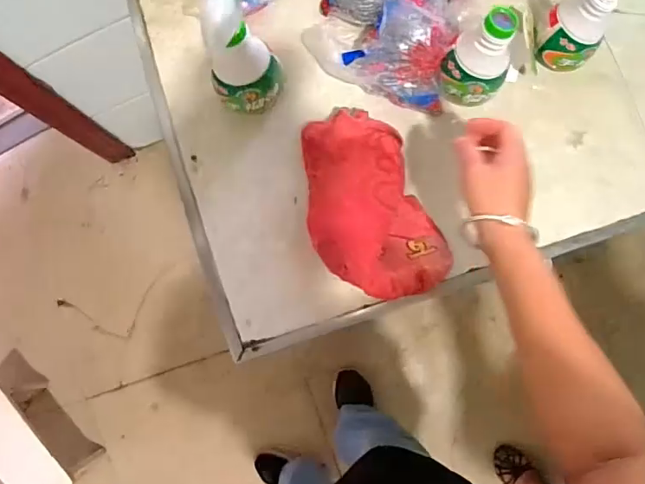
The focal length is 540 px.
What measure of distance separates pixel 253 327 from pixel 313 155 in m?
0.209

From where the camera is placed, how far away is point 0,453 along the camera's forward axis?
41.50 inches

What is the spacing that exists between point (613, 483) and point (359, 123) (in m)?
0.424

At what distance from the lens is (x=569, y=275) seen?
130.5cm

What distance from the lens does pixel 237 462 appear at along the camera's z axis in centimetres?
130.0

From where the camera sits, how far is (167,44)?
63.9cm

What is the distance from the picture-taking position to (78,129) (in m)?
1.087

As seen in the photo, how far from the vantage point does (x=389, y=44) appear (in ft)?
1.871

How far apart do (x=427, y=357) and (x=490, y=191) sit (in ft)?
3.401

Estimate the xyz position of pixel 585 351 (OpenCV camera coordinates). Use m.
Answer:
(0.191, 0.074, 0.348)

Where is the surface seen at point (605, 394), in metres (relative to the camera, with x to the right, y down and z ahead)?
(0.202, 0.101, 0.330)

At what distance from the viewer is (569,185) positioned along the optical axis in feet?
2.018

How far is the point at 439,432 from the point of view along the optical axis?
4.458ft

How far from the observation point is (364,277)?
584 millimetres

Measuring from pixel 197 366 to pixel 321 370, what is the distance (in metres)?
0.326

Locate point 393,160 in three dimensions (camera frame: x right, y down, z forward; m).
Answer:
(0.077, -0.091, 0.580)
